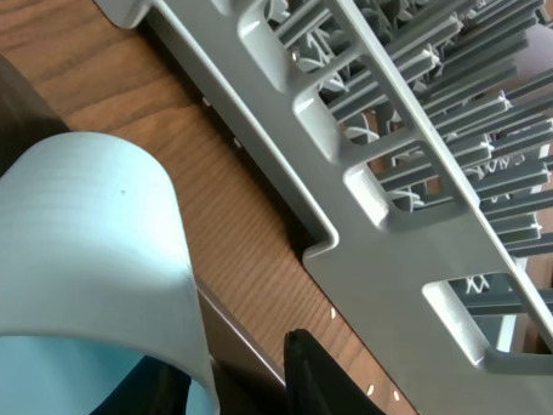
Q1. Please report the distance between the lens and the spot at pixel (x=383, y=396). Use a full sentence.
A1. From where the picture was taken, the spot at pixel (x=383, y=396) is about 9.9 in away.

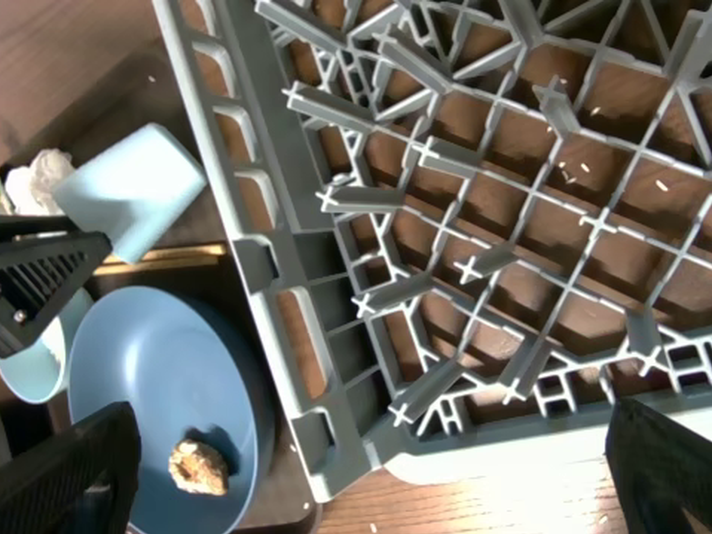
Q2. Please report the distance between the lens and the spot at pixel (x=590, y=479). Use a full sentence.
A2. From where the picture was taken, the spot at pixel (x=590, y=479) is about 10.7 in away.

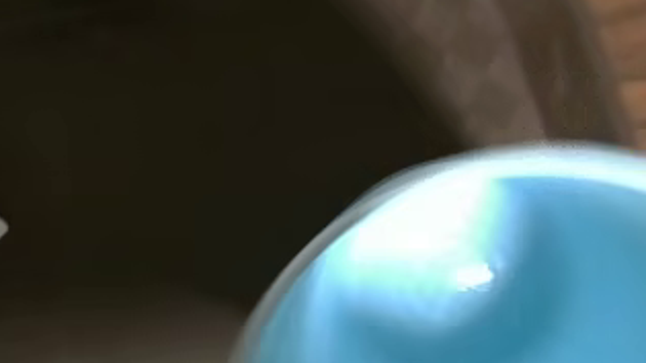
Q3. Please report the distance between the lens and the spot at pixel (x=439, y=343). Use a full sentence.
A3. From where the picture was taken, the spot at pixel (x=439, y=343) is about 5.4 in away.

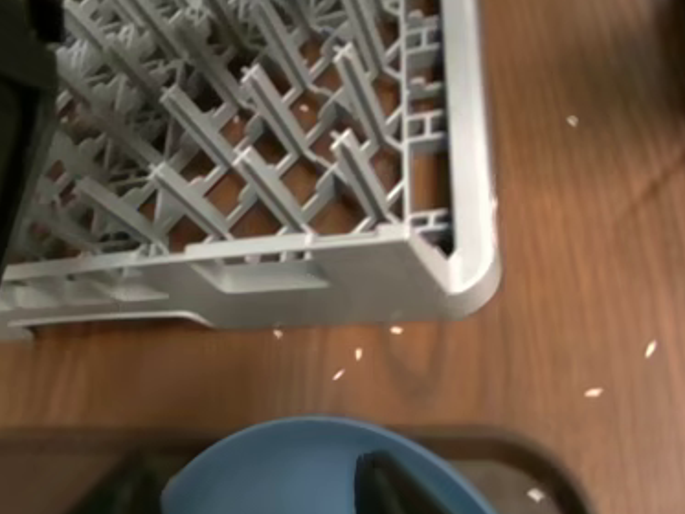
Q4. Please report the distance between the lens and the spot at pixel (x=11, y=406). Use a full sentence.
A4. From where the picture was taken, the spot at pixel (x=11, y=406) is about 15.8 in away.

